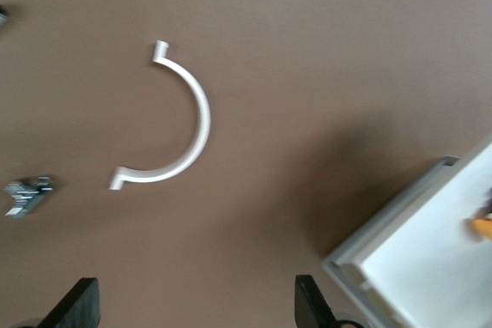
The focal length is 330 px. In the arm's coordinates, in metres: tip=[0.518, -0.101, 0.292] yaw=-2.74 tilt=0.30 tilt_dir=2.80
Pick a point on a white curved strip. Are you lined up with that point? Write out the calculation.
White curved strip: pixel (124, 173)
Where the gripper would land: (161, 143)
Gap right in the image ≈ -0.050 m
Gap up in the image ≈ -0.032 m
Image right, in the arm's axes = (cos(yaw), sin(yaw)) = (cos(-2.74), sin(-2.74)) = (-0.920, -0.391)
Image up, in the arm's axes = (-sin(yaw), cos(yaw)) = (0.391, -0.920)
Move = gap right · image right + gap up · image up = -0.050 · (-0.920, -0.391) + (-0.032) · (0.391, -0.920) = (0.033, 0.049) m
Goal = tip + move = (0.518, -0.101) + (0.033, 0.049) = (0.551, -0.052) m
Distance to move = √(0.033² + 0.049²) = 0.059 m
Lined up (within 0.02 m)? 0.059 ≥ 0.02, so no
